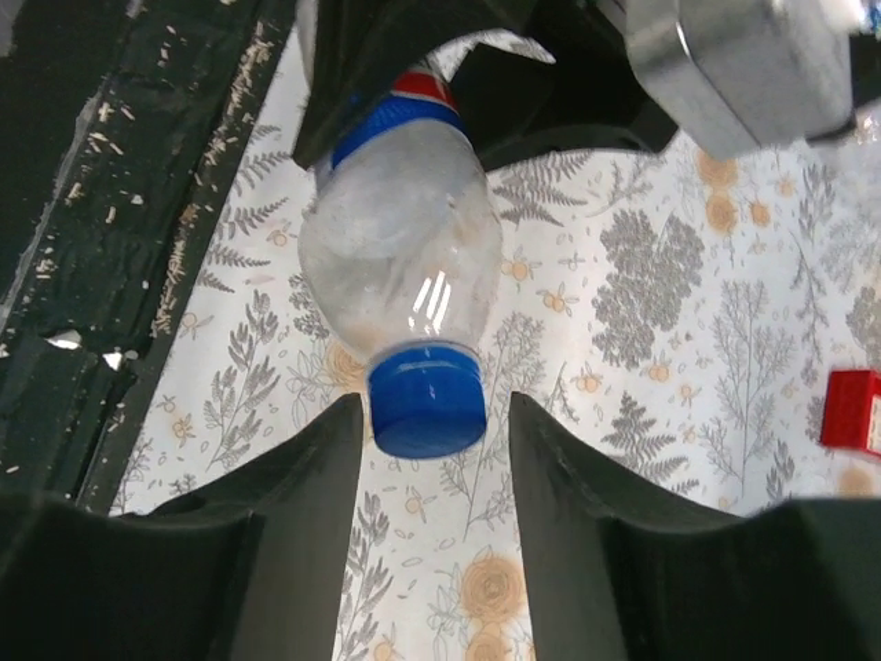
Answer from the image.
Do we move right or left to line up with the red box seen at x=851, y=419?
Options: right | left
right
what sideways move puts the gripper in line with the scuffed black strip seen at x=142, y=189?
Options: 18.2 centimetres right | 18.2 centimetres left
18.2 centimetres left
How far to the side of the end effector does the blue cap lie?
0.2 centimetres left
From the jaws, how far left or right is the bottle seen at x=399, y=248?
1.0 centimetres left
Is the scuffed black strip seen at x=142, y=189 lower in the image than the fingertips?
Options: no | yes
no
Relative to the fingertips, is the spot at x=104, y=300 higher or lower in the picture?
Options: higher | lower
higher
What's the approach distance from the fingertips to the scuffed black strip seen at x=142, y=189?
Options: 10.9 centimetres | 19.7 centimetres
19.7 centimetres
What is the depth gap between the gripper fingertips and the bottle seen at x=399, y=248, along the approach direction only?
3.1 centimetres
